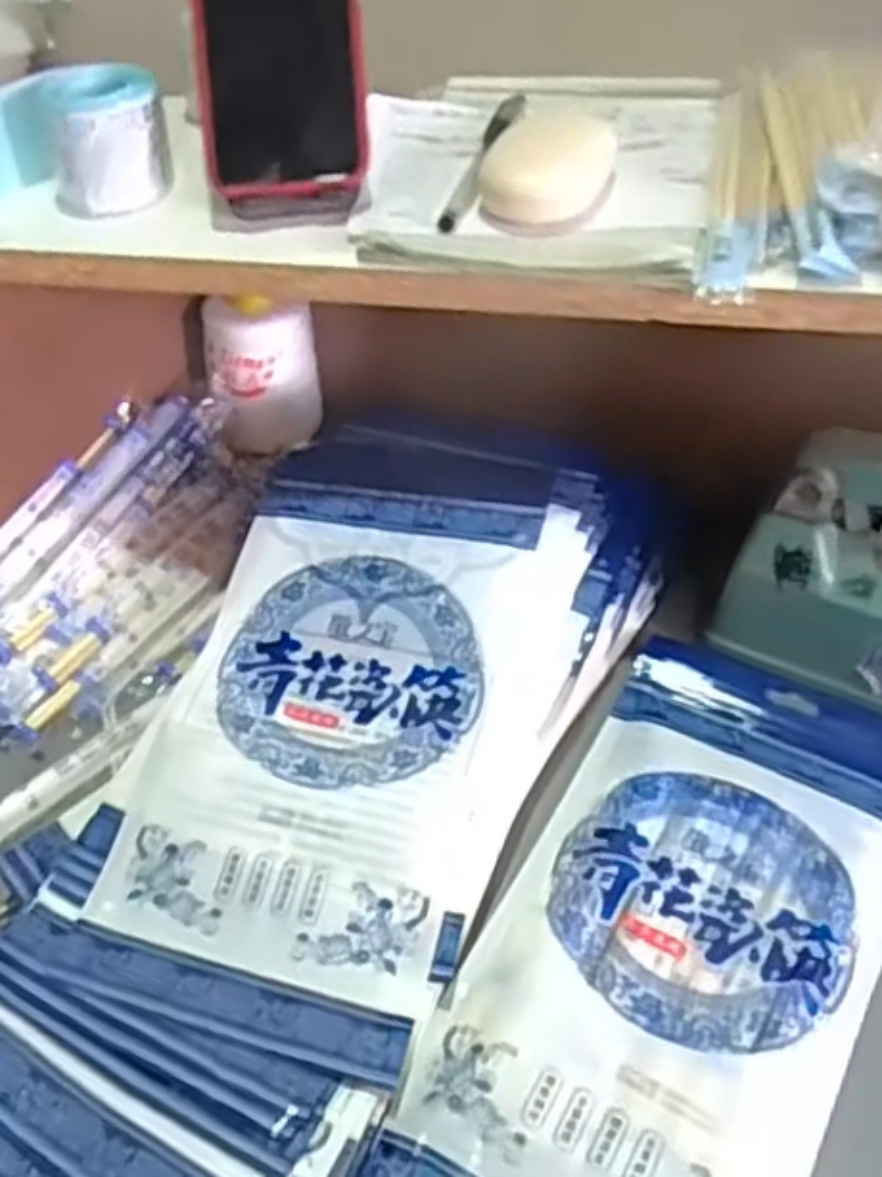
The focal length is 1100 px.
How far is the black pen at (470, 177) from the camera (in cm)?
56.1
